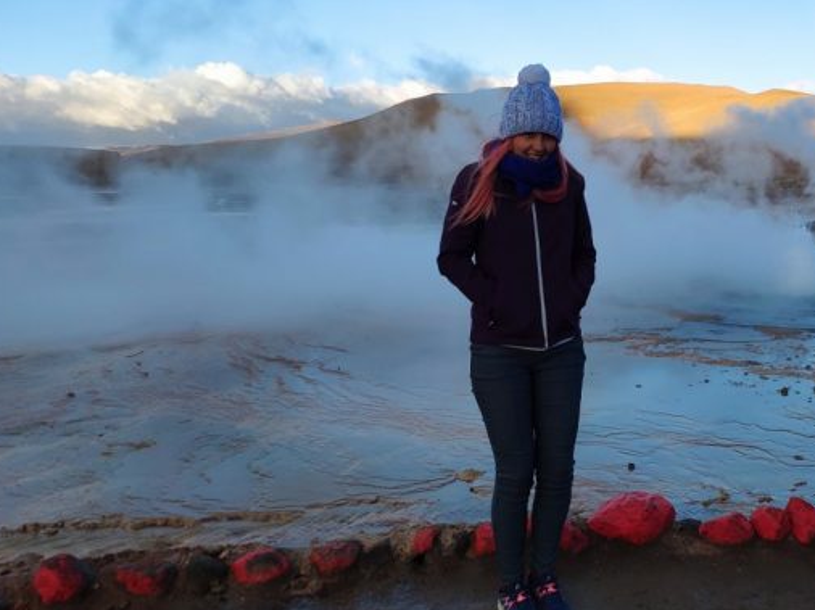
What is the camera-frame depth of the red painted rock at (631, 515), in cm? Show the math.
Edge pixels: (596, 510), (671, 525)
Actual size parallel to the image plane ~ 28.1 cm
Apparent size = sqrt((671 - 596)**2 + (525 - 510)**2) = 76 px
Focal length ~ 870 px
Distance from the camera = focal length * actual size / apparent size = 870 * 28.1 / 76 = 321.7 cm
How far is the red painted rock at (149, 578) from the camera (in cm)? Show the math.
Edge pixels: (115, 579), (175, 577)
Actual size parallel to the image plane ~ 19.8 cm
Apparent size = sqrt((175 - 115)**2 + (579 - 577)**2) = 60 px
Distance from the camera = focal length * actual size / apparent size = 870 * 19.8 / 60 = 287.1 cm
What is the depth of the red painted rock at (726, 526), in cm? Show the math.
Edge pixels: (701, 536), (750, 520)
Actual size parallel to the image plane ~ 18.9 cm
Apparent size = sqrt((750 - 701)**2 + (536 - 520)**2) = 52 px
Distance from the camera = focal length * actual size / apparent size = 870 * 18.9 / 52 = 316.2 cm
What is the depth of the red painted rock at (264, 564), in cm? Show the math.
Edge pixels: (230, 573), (290, 559)
Actual size parallel to the image plane ~ 20.8 cm
Apparent size = sqrt((290 - 230)**2 + (573 - 559)**2) = 62 px
Distance from the camera = focal length * actual size / apparent size = 870 * 20.8 / 62 = 291.9 cm
